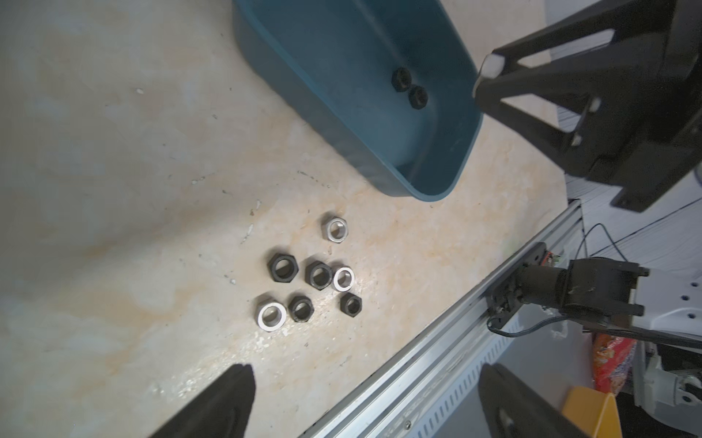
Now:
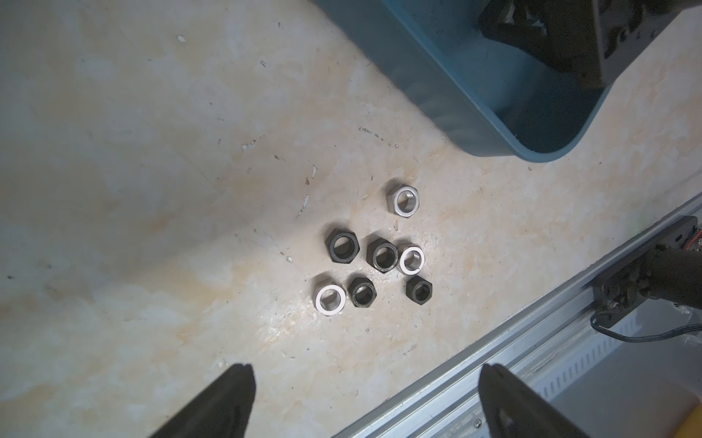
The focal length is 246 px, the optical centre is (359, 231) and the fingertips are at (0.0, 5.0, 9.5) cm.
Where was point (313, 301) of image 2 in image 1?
[255, 319]
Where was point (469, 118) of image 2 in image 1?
[380, 168]
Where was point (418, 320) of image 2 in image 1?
[351, 332]
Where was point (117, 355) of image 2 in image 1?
[30, 391]
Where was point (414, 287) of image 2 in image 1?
[346, 302]
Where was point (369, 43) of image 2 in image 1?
[304, 110]
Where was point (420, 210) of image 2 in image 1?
[349, 237]
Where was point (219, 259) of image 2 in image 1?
[162, 283]
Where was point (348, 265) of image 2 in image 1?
[289, 284]
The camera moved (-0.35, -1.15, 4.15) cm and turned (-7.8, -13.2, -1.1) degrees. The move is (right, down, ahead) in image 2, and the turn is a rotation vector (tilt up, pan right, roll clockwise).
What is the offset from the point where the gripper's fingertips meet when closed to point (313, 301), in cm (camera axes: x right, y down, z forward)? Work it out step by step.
In image 1: (255, 319)
Lens distortion: small
With the camera's turn undone = (255, 319) rotated by (7.8, 13.2, 1.1) degrees = (318, 277)
Parallax in y = 277 - 301 = -24 px
Pixels from centre = 277 - 231 = 46 px
Depth = (focal length * move down - pixels from centre * move ahead) / parallax = (246 * (-1.15) - 46 * 4.15) / (-24) = (-282.9 - 190.9) / (-24) = -473.8 / (-24) = 19.7 cm
Right of the camera: about -3.7 cm
Down from the camera: about 5.2 cm
Offset = (right, down, depth) - fingertips = (-3.7, 5.2, 19.7) - (0.0, 5.0, 9.5) = (-3.7, 0.2, 10.2) cm
If I closed now, would that point be between the fingertips? no
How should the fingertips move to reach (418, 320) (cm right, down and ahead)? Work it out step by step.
In image 1: (351, 332)
Lens distortion: small
With the camera's turn undone = (351, 332) rotated by (7.8, 13.2, 1.1) degrees = (406, 296)
Parallax in y = 296 - 320 = -24 px
Pixels from centre = 296 - 231 = 65 px
Depth = (focal length * move down - pixels from centre * move ahead) / parallax = (246 * (-1.15) - 65 * 4.15) / (-24) = (-282.9 - 269.75) / (-24) = -552.65 / (-24) = 23.0 cm
Right of the camera: about 5.5 cm
Down from the camera: about 7.8 cm
Offset = (right, down, depth) - fingertips = (5.5, 7.8, 23.0) - (0.0, 5.0, 9.5) = (5.5, 2.8, 13.5) cm
If I closed now, would that point be between the fingertips? no
